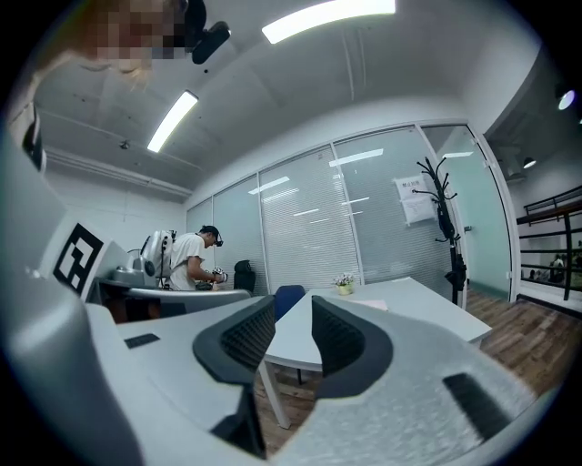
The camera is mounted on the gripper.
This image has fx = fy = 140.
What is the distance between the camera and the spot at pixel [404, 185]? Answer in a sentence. From the viewpoint of this photo, the spot at pixel [404, 185] is 1.09 m away.
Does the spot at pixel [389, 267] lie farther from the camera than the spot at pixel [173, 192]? No.
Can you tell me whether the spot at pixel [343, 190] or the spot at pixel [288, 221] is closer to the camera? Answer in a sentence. Of the spot at pixel [343, 190] and the spot at pixel [288, 221], the camera is closer to the spot at pixel [343, 190].
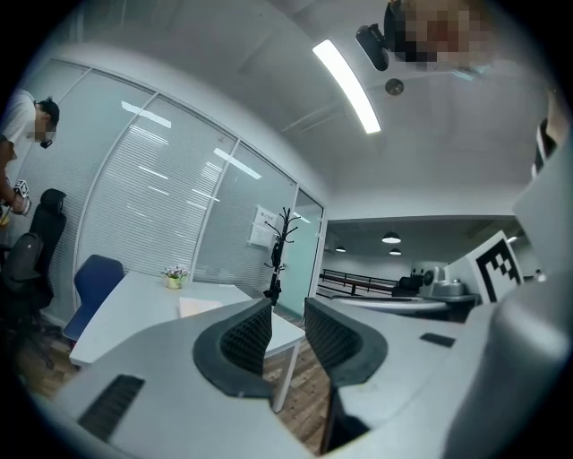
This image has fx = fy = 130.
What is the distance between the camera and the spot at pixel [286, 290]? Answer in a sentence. From the viewpoint of this photo, the spot at pixel [286, 290] is 2.13 m away.
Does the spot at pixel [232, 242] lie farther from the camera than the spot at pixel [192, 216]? Yes.
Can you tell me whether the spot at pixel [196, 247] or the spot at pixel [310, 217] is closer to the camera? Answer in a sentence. Of the spot at pixel [196, 247] and the spot at pixel [310, 217], the camera is closer to the spot at pixel [196, 247].
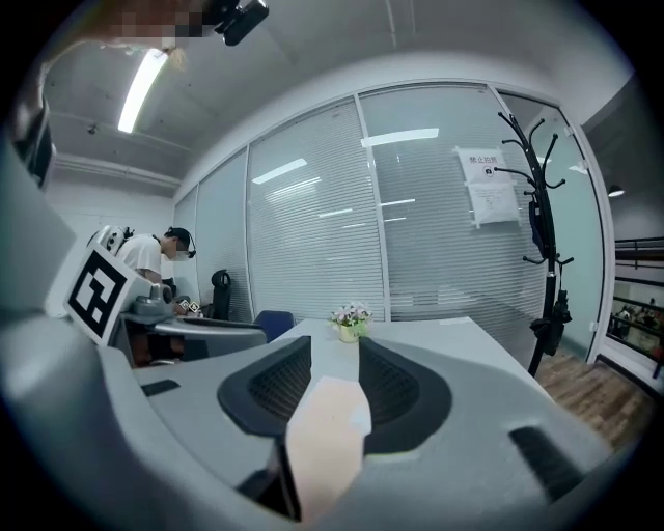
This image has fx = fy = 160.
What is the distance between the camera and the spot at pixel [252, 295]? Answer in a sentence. From the viewpoint of this photo, the spot at pixel [252, 295] is 1.22 m away.
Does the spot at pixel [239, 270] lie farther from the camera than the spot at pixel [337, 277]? Yes.
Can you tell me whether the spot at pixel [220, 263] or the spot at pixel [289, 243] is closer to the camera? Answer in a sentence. Of the spot at pixel [220, 263] and the spot at pixel [289, 243], the camera is closer to the spot at pixel [289, 243].
